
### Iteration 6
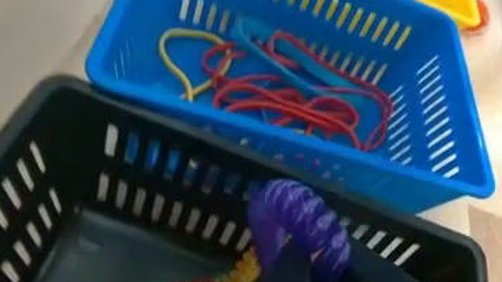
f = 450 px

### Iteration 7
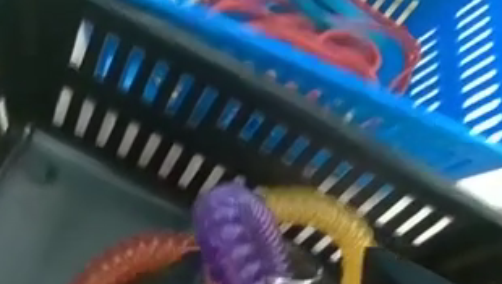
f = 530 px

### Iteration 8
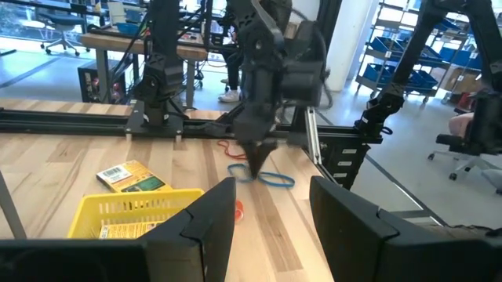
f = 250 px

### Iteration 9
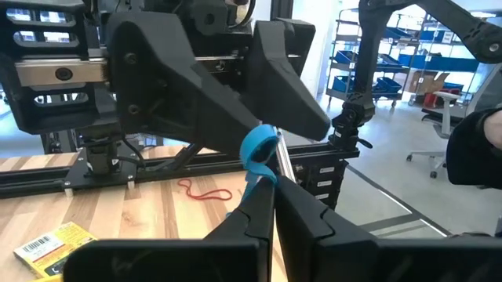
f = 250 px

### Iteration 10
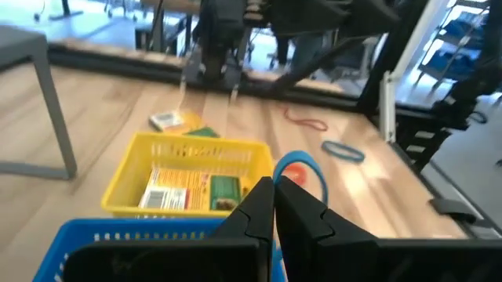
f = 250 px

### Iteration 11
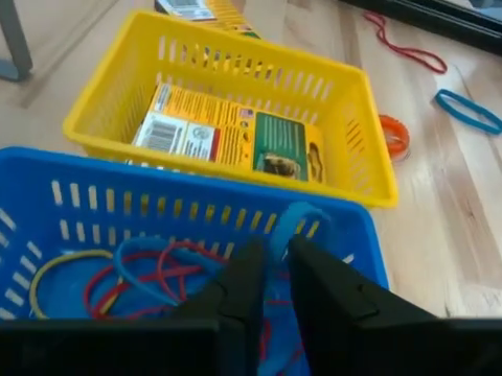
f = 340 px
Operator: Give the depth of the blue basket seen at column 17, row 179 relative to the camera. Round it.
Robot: approximately 5 inches
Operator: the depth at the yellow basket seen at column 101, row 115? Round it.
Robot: approximately 6 inches
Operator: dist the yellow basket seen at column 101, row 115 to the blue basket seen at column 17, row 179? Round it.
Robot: approximately 2 inches
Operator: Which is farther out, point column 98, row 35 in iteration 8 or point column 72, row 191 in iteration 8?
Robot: point column 98, row 35 in iteration 8
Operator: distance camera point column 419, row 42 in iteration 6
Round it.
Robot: approximately 9 inches
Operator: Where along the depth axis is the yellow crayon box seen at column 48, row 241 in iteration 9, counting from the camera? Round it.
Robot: approximately 14 inches
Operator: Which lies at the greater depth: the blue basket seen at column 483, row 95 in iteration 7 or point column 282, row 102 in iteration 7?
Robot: the blue basket seen at column 483, row 95 in iteration 7
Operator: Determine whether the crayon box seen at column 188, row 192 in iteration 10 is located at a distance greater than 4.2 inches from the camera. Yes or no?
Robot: yes
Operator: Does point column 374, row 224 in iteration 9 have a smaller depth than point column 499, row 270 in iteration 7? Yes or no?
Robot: no
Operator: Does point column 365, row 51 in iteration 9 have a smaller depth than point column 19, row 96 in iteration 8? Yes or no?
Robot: yes
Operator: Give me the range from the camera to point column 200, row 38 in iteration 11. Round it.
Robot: approximately 8 inches
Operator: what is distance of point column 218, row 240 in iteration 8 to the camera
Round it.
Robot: approximately 3 inches
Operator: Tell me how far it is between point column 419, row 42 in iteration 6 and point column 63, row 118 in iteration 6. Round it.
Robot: approximately 7 inches
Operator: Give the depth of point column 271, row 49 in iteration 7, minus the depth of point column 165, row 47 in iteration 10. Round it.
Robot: -69 inches
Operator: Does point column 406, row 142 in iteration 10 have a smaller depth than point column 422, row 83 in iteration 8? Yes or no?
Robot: yes
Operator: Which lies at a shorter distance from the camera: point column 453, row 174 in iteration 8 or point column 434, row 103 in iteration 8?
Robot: point column 453, row 174 in iteration 8
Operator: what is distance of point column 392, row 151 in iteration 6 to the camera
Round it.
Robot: approximately 9 inches
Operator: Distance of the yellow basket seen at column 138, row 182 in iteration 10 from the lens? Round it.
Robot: approximately 10 inches
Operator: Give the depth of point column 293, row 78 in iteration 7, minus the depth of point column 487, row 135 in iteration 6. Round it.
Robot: -5 inches
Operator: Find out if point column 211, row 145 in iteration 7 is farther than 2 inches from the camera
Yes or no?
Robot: yes
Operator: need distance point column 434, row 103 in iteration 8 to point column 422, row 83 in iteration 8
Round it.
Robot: approximately 35 inches
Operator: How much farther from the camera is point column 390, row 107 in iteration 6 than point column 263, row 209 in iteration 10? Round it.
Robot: 7 inches
